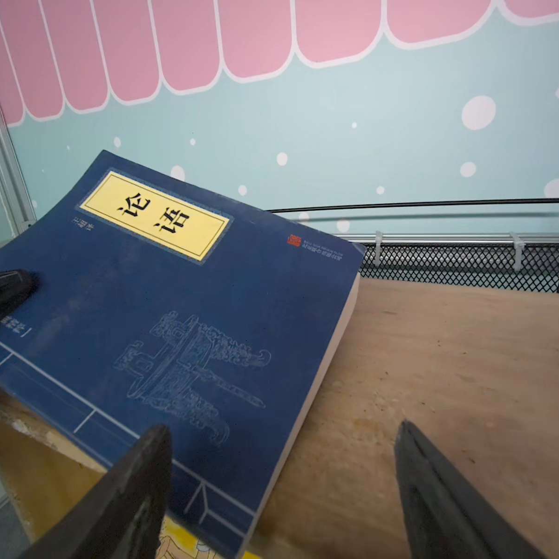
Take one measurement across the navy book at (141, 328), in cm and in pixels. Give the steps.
True size: about 13.3 cm
Endpoints: (85, 451), (205, 189)
Apparent size = sqrt((205 - 85)^2 + (451 - 189)^2) = 288 px
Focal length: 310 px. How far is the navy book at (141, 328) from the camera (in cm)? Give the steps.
Distance = focal length * true size / apparent size = 310 * 13.3 / 288 = 14.3 cm
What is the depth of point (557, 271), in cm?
31.1
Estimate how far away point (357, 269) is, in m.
0.162
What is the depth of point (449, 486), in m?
0.068
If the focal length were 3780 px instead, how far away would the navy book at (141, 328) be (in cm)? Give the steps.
Distance = focal length * true size / apparent size = 3780 * 13.3 / 288 = 174.6 cm
